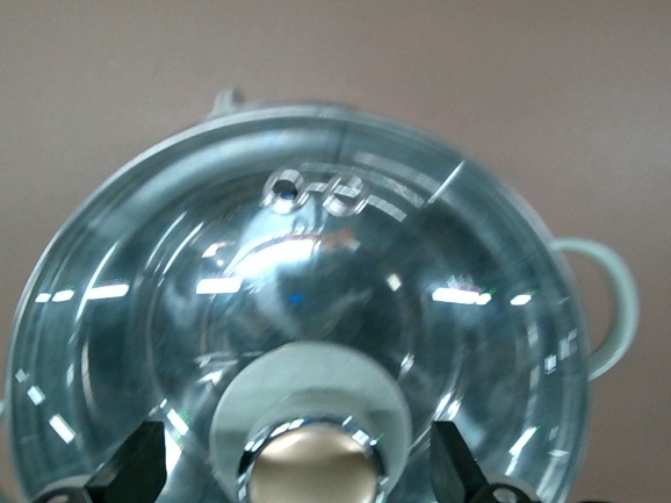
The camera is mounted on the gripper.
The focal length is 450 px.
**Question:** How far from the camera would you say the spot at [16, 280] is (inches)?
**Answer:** Approximately 11.8 inches.

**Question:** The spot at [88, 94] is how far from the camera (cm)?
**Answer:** Approximately 29.2 centimeters.

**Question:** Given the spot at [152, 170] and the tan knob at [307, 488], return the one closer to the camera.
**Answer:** The tan knob at [307, 488].

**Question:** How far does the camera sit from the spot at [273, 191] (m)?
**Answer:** Approximately 0.212 meters.

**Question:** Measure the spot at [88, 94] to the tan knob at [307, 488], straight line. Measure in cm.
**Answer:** Approximately 28.2 centimeters.

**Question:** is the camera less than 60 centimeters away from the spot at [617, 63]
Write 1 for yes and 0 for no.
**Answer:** 1

